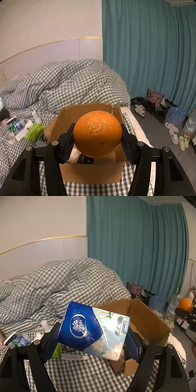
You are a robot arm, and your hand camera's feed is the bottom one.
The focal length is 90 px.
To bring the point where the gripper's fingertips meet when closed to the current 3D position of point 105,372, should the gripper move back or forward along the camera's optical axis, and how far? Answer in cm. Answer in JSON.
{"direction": "forward", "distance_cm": 13.8}

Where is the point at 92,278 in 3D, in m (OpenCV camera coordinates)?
(-0.034, -0.093, 0.549)

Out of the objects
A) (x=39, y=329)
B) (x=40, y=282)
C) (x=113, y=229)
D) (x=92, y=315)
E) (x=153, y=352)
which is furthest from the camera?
(x=113, y=229)

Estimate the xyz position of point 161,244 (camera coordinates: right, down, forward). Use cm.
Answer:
(148.5, -115.6, 152.4)

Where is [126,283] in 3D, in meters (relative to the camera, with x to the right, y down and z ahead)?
(0.620, -0.244, 1.979)

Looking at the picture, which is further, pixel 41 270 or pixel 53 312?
pixel 53 312

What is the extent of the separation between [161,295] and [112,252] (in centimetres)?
154.5

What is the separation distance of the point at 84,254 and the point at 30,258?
30.39 inches

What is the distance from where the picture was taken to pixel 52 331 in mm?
81

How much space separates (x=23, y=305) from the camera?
362 mm

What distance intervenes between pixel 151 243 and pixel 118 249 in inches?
40.05

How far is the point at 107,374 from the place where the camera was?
25.8 centimetres

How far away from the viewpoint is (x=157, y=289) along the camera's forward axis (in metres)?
2.004

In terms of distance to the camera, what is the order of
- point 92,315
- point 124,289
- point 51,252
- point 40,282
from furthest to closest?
point 51,252
point 124,289
point 40,282
point 92,315

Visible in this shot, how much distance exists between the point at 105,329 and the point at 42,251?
4.268ft

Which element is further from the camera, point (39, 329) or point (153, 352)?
point (39, 329)

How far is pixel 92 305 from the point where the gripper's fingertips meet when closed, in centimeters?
38.6

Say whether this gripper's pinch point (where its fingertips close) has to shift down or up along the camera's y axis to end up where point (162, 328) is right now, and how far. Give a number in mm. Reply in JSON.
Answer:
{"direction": "down", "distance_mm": 98}

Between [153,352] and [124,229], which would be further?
[124,229]

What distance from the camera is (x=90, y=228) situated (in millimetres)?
1136

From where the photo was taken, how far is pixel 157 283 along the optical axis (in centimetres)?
195.6

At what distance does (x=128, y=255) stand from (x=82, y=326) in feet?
6.146

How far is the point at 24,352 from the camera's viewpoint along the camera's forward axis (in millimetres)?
48

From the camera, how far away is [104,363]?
0.306 meters

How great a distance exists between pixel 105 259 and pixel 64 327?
1.544 metres

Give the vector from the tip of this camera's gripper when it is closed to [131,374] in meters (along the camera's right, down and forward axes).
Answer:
(0.136, 0.232, 0.089)

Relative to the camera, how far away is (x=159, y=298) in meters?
1.559
